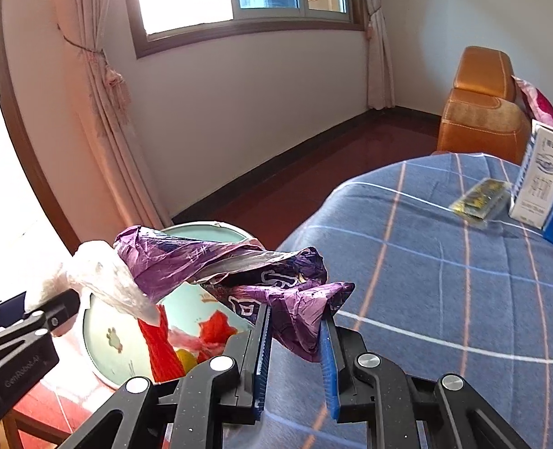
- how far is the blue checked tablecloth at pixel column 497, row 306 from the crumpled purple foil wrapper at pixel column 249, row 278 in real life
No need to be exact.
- 0.22m
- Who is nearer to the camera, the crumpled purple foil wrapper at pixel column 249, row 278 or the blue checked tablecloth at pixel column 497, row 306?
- the crumpled purple foil wrapper
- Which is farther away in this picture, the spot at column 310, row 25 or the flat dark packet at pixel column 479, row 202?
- the spot at column 310, row 25
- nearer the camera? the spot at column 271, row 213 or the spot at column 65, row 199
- the spot at column 65, row 199
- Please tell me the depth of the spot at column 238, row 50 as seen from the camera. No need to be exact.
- 1.19m
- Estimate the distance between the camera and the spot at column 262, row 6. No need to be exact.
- 1.25m
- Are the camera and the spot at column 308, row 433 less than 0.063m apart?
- no
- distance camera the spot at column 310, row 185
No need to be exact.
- 1.60m
